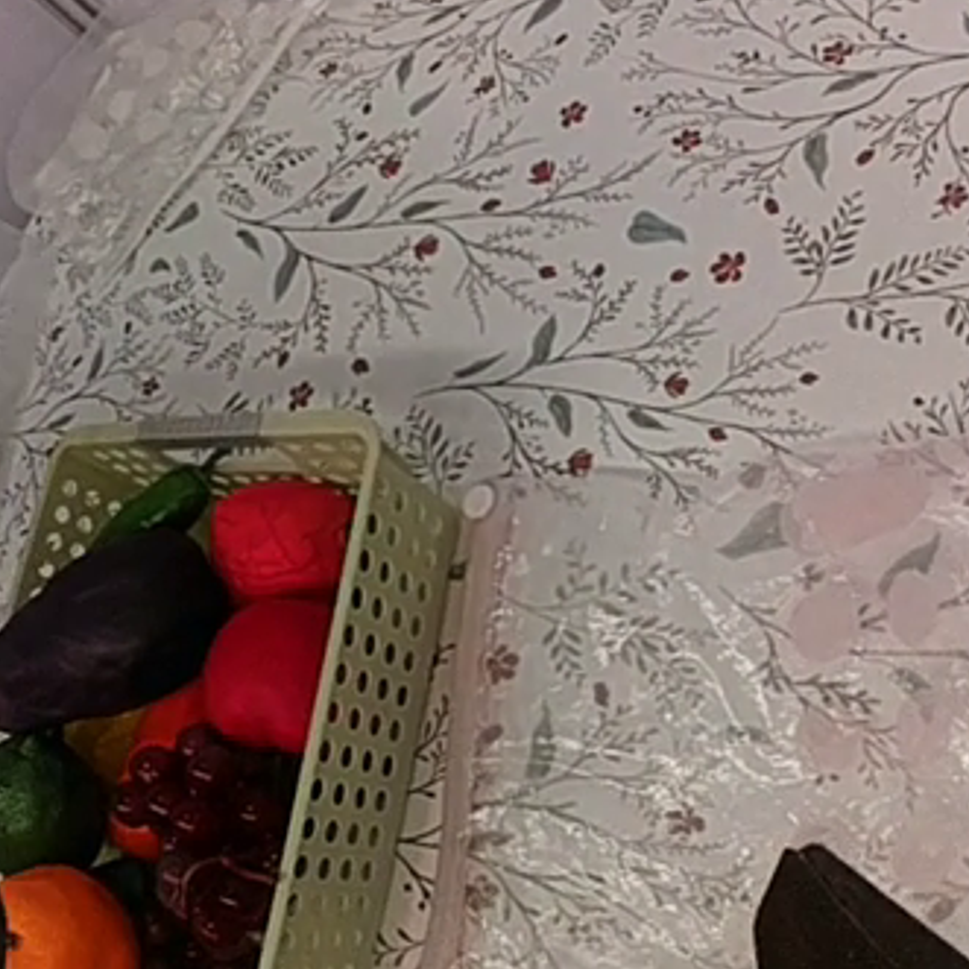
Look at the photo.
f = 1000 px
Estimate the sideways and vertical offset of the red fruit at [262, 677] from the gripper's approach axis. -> left by 41 mm, then down by 166 mm
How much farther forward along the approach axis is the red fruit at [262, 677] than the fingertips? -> 233 mm
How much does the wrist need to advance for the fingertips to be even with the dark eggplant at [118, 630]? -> 265 mm
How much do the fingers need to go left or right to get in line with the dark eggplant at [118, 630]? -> left by 105 mm
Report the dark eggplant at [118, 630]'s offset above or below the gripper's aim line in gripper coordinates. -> down by 170 mm
